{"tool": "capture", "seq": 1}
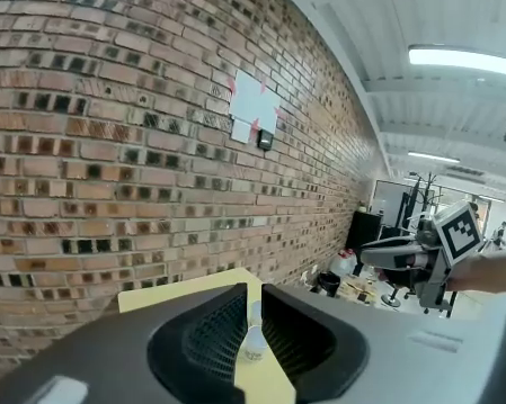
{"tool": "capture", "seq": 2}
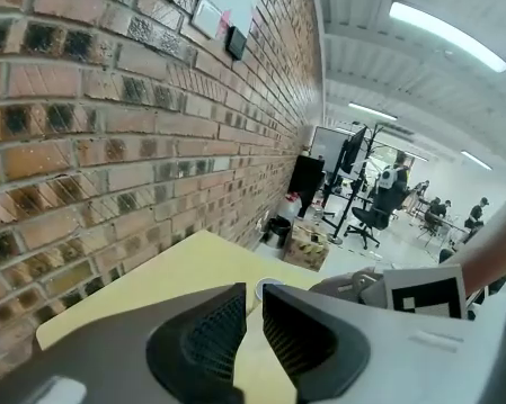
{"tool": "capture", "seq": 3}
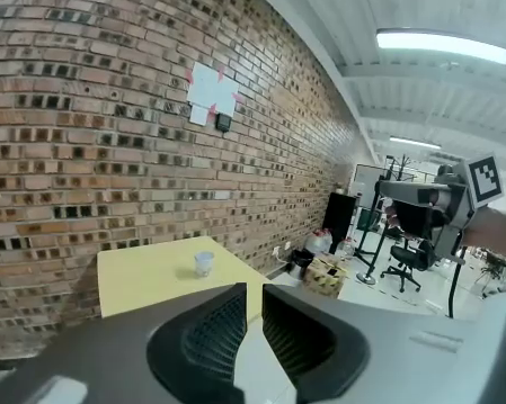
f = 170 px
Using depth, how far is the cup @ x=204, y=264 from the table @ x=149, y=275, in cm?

22.9

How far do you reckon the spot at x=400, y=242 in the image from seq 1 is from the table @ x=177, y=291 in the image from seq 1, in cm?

72.9

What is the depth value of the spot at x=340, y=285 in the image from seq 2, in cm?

15.7

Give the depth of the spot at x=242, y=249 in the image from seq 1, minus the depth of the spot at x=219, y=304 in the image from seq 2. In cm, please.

81.2

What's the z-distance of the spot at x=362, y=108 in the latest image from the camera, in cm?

299.0

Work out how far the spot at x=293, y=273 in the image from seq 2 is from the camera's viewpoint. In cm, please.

54.3

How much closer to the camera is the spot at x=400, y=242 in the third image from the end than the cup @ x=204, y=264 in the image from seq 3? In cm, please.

35.7

